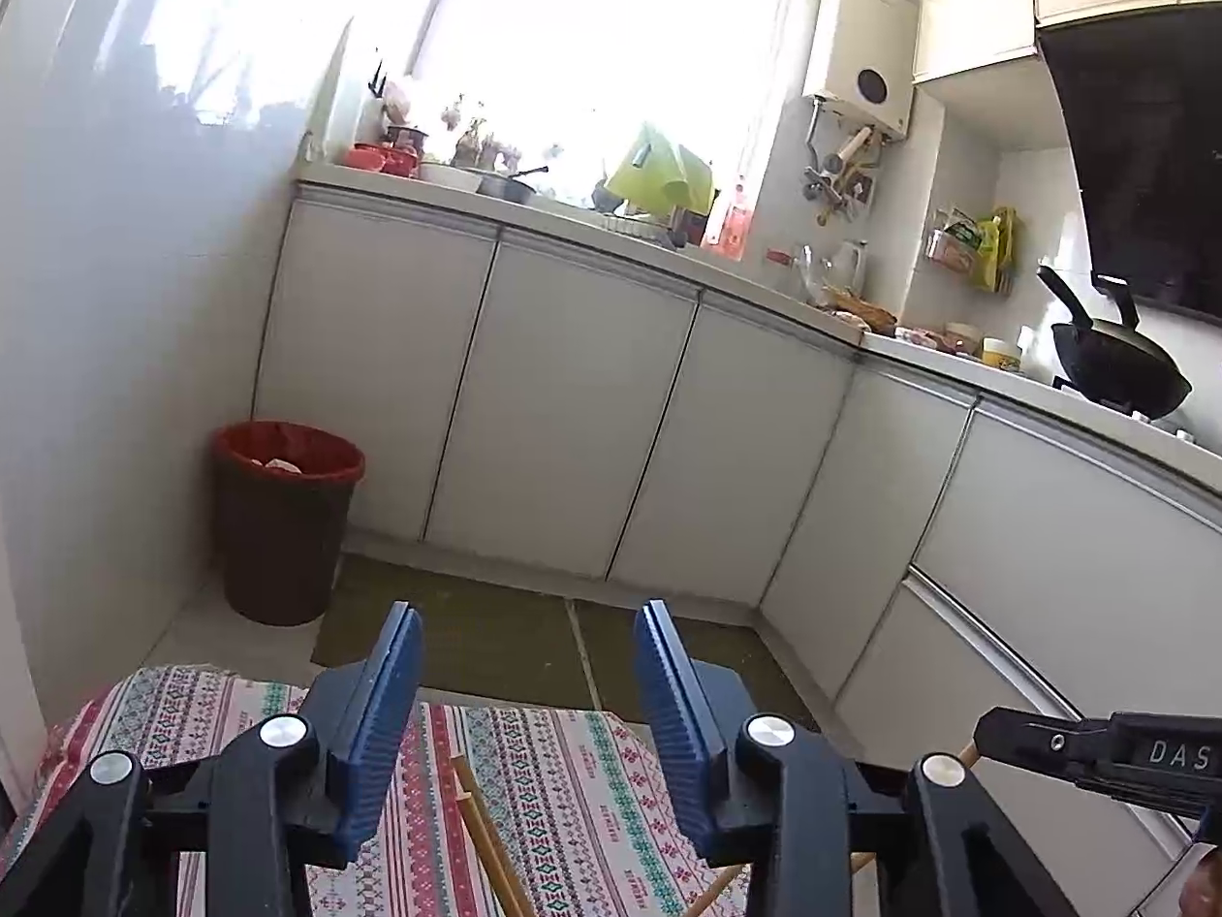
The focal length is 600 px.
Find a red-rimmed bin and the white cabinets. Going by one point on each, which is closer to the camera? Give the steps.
Red-rimmed bin: pixel (287, 535), depth ≈ 89.4 cm
White cabinets: pixel (553, 409), depth ≈ 113.8 cm
Comparison: 89.4 < 113.8
Answer: red-rimmed bin
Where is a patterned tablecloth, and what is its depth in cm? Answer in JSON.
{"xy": [437, 846], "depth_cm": 38.2}
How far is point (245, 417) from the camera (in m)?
1.056
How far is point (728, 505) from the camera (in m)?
1.244
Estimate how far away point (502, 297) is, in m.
1.058
